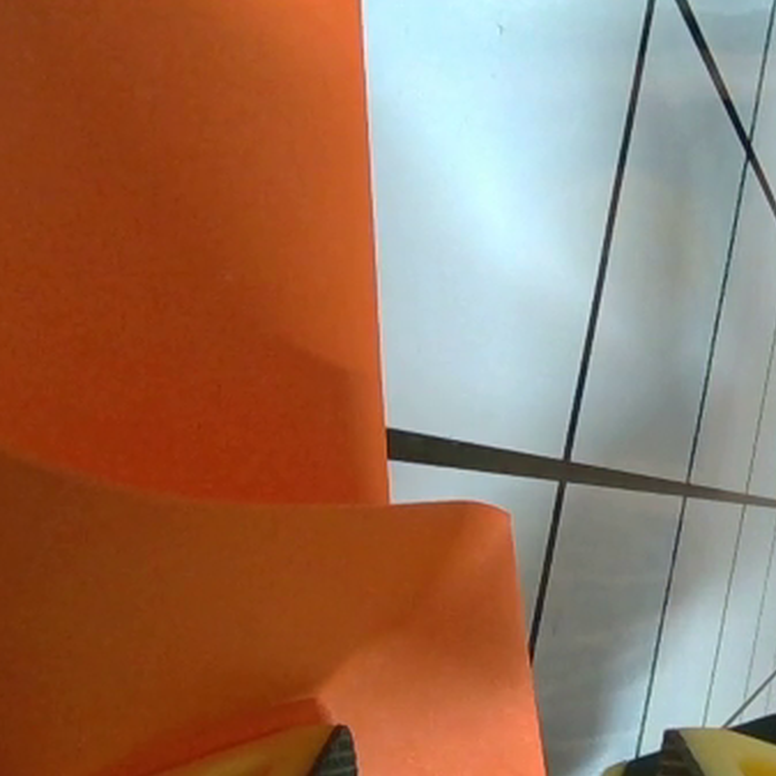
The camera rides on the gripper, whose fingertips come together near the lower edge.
<question>wrist view, how much up or down to line the jaws with the orange-red paper sheet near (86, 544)?
[a] up 1.3 inches
[b] down 1.3 inches</question>
<answer>a</answer>
<question>lateral offset of the orange-red paper sheet from the end effector's fingertips.
[a] right 1.3 inches
[b] left 1.3 inches</question>
<answer>b</answer>
